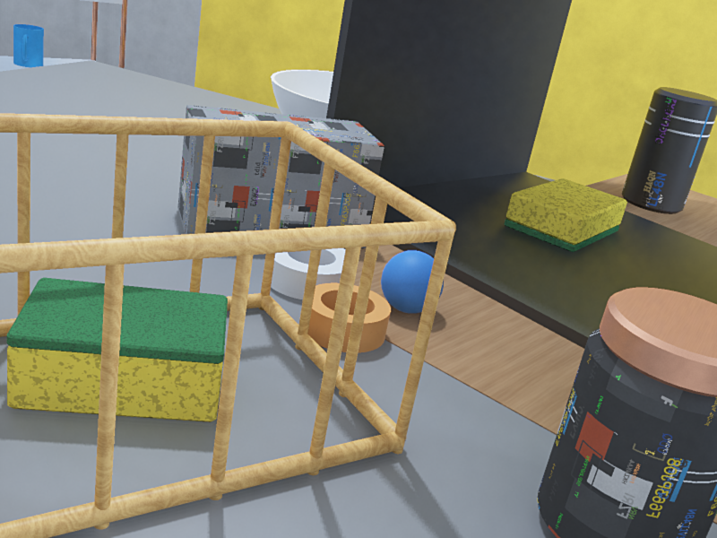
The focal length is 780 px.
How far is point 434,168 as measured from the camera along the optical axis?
2.437ft

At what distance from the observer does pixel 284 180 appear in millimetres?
437

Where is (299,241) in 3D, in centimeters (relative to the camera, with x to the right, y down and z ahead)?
(-2.1, -1.0, 27.7)

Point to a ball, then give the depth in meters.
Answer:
[407,281], 0.474 meters

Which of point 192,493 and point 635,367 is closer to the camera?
point 635,367

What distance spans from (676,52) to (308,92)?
0.531 m

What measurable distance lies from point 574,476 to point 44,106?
685 mm

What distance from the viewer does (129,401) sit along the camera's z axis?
1.133ft

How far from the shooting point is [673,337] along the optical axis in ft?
0.914

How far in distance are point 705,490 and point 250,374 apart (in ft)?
0.715

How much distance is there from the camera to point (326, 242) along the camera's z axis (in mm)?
283

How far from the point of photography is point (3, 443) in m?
0.320

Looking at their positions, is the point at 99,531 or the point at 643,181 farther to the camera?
the point at 643,181

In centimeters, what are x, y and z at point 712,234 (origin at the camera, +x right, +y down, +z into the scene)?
(35.7, -3.5, 78.5)

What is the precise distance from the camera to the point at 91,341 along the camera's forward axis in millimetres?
333

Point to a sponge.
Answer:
(565, 213)

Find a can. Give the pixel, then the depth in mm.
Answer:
(669, 150), 797 mm

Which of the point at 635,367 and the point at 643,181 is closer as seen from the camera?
the point at 635,367

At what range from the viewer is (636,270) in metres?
0.622

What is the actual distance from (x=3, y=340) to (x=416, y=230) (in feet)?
0.735
